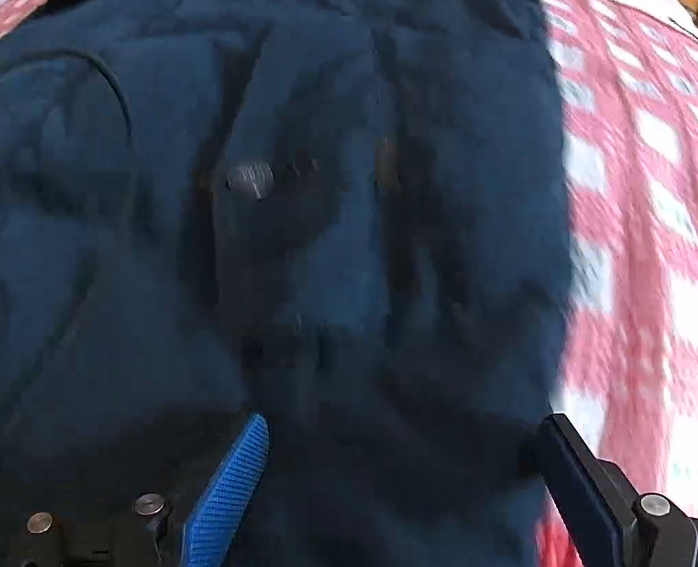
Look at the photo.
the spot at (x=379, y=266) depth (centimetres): 14.7
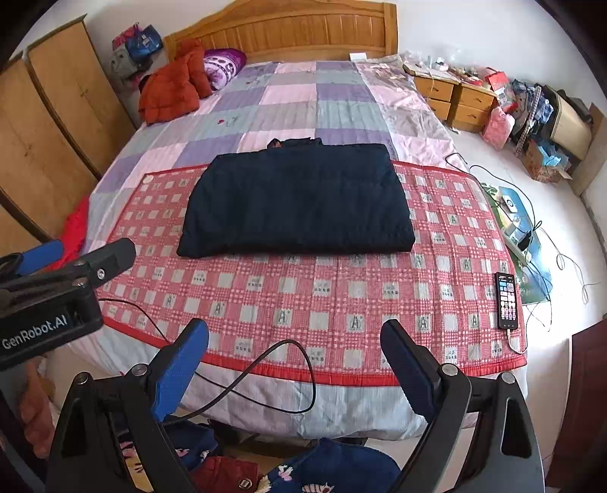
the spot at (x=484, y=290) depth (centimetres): 49.7
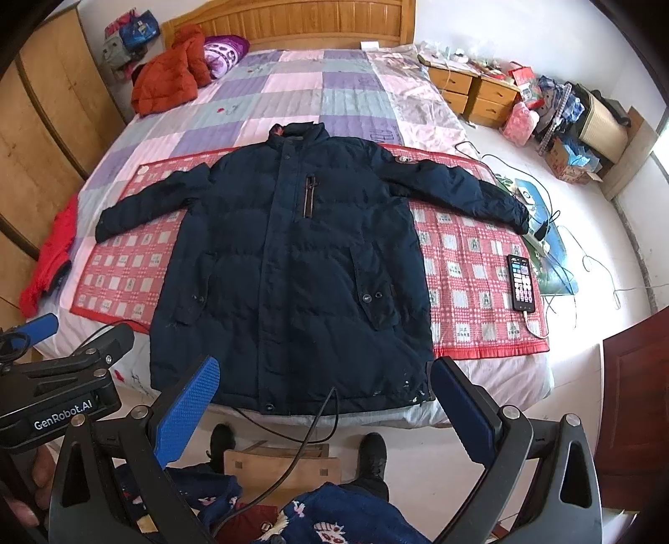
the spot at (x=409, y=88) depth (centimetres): 108.6
